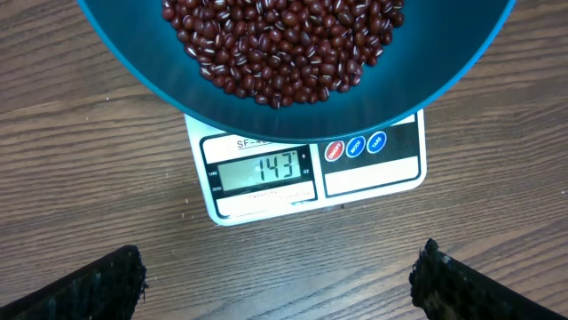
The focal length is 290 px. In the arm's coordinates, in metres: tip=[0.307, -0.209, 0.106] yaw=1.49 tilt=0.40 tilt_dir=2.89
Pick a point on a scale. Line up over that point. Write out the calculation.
Scale: at (373, 173)
Where the gripper would land: (272, 201)
Offset right in the image ~ 0.068 m
Offset up in the image ~ 0.019 m
Image right, in the arm's axes = (cos(yaw), sin(yaw)) = (cos(1.49), sin(1.49)) = (0.081, 0.997)
Image up, in the arm's axes = (-sin(yaw), cos(yaw)) = (-0.997, 0.081)
Move = offset right * image right + offset up * image up = 0.068 * (0.081, 0.997) + 0.019 * (-0.997, 0.081) = (-0.013, 0.069) m
Target = tip + move = (0.307, -0.209) + (-0.013, 0.069) = (0.294, -0.140) m
Length of the move = sqrt((-0.013)**2 + 0.069**2) = 0.070 m
Already lined up (within 0.02 m)? 0.070 >= 0.02, so no
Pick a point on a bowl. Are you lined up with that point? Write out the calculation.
Bowl: at (133, 53)
Where the gripper would land: (272, 201)
Offset right in the image ~ -0.054 m
Offset up in the image ~ 0.071 m
Image right, in the arm's axes = (cos(yaw), sin(yaw)) = (cos(1.49), sin(1.49)) = (0.081, 0.997)
Image up, in the arm's axes = (-sin(yaw), cos(yaw)) = (-0.997, 0.081)
Move = offset right * image right + offset up * image up = -0.054 * (0.081, 0.997) + 0.071 * (-0.997, 0.081) = (-0.075, -0.048) m
Target = tip + move = (0.307, -0.209) + (-0.075, -0.048) = (0.232, -0.257) m
Length of the move = sqrt((-0.075)**2 + (-0.048)**2) = 0.089 m
Lined up (within 0.02 m)? 0.089 >= 0.02, so no
